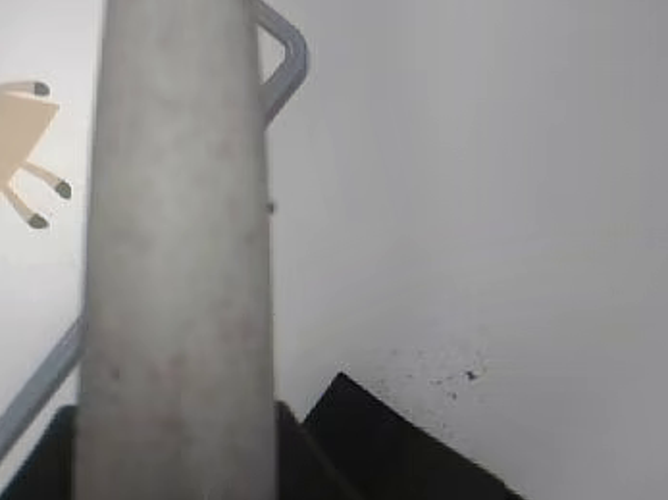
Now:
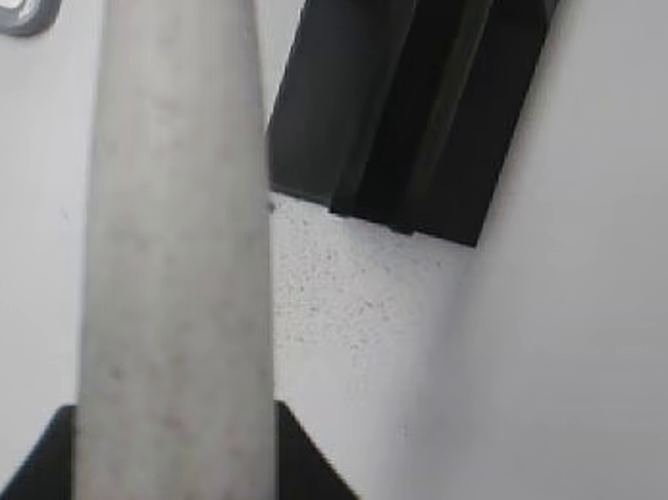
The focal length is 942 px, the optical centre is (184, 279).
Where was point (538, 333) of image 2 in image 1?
out of view
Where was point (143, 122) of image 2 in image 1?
moved
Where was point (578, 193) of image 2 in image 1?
out of view
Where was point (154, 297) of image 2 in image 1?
moved
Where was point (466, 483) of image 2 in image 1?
out of view
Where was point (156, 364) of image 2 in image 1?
moved
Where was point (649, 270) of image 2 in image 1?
out of view
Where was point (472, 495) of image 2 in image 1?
out of view
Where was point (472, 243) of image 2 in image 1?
out of view
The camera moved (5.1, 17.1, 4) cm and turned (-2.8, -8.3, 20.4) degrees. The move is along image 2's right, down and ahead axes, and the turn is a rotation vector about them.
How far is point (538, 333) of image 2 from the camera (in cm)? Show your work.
Same point in image 1: out of view, so can't triangulate
Depth by eye ≈ 31.7 cm
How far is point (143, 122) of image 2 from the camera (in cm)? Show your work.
Same point in image 1: it moved, so can't triangulate
Depth by eye ≈ 8.3 cm
